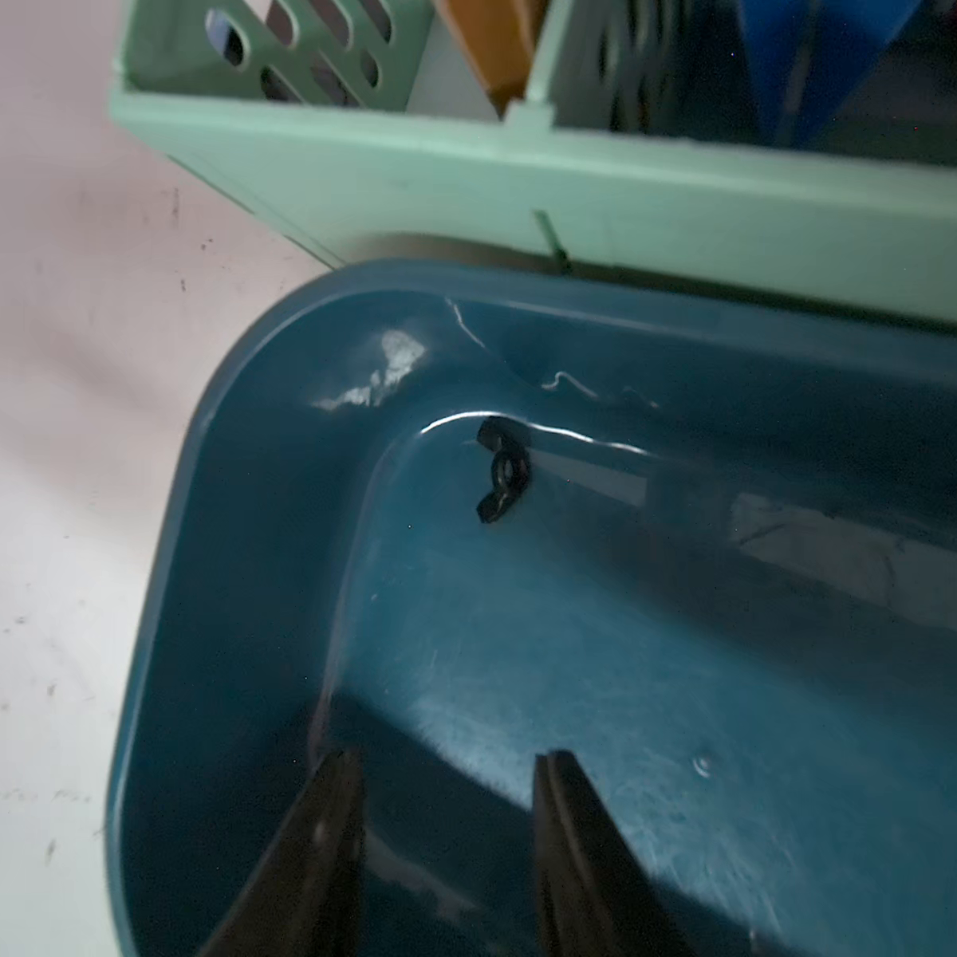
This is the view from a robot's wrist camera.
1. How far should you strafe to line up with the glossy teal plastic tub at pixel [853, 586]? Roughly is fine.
9 cm right
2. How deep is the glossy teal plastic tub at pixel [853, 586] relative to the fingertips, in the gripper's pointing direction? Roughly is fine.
about 4 cm
